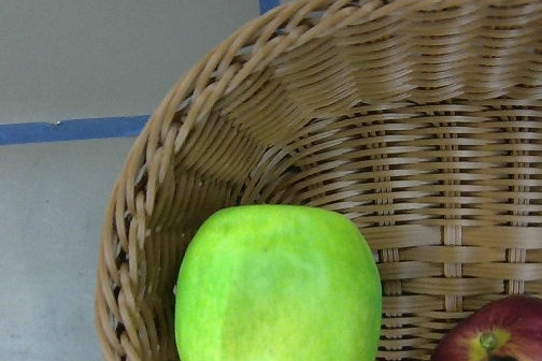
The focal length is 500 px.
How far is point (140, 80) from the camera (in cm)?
24.0
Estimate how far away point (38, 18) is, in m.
0.235
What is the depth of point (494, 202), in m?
0.243
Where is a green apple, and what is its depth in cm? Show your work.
Location: (279, 289)
Edges: (176, 298), (381, 305)
Size in the image = √((381 - 176)² + (305 - 298)²) = 205 px
Real size ≈ 7.9 cm
Distance from the camera = focal length · real size / size in the image = 500 · 7.9 / 205 = 19.3 cm
